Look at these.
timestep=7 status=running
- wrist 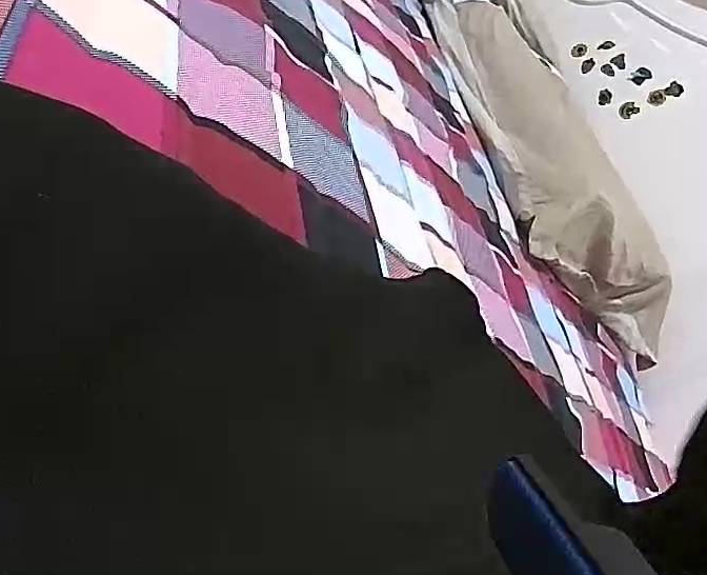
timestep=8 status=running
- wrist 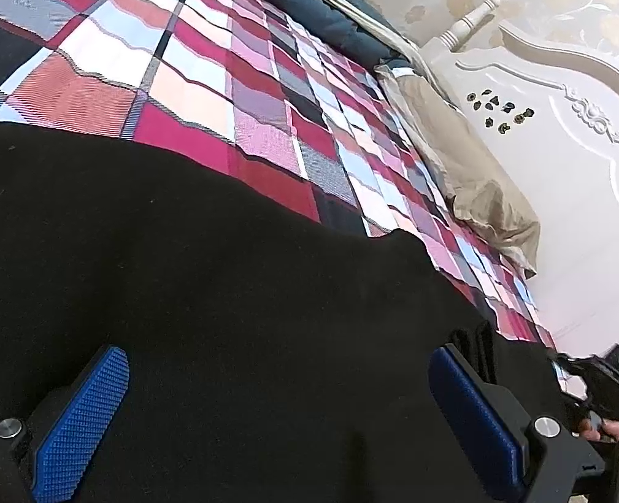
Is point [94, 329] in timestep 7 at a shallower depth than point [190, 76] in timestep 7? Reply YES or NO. YES
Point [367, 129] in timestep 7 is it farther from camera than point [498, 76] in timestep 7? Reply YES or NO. NO
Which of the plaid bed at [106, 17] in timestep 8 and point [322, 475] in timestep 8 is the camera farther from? The plaid bed at [106, 17] in timestep 8
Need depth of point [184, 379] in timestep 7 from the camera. 13.4cm
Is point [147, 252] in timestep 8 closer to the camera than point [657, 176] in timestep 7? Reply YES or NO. YES
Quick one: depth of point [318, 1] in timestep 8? 74.1cm
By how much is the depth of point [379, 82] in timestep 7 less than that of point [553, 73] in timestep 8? 38.9cm
